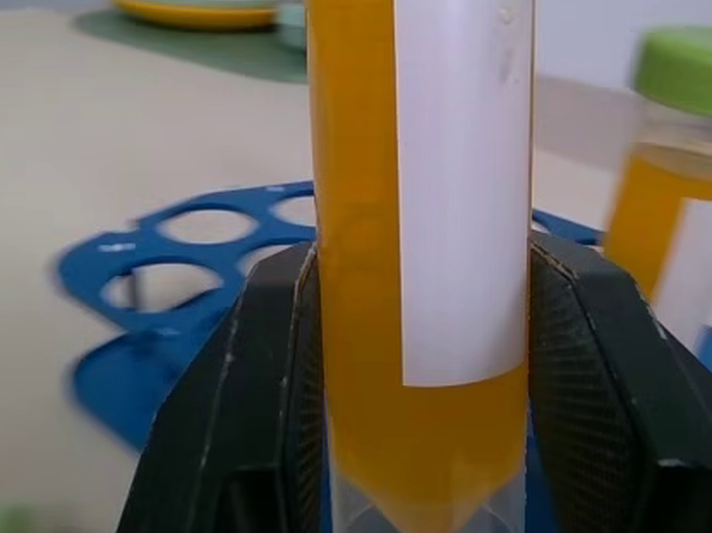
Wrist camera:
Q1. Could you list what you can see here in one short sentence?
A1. I can see two tubes of orange-yellow contents with white labels, one with a green cap, black gripper fingers, a blue rack with round holes, and some blurry yellow and green items on a pale surface.

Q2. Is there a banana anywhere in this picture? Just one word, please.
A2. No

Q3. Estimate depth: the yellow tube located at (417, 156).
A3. 3.0 in

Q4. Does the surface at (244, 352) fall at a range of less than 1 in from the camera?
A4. no

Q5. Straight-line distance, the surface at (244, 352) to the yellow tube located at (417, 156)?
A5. 1.1 in

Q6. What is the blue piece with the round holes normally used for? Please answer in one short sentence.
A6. It looks like a rack for holding tubes upright.

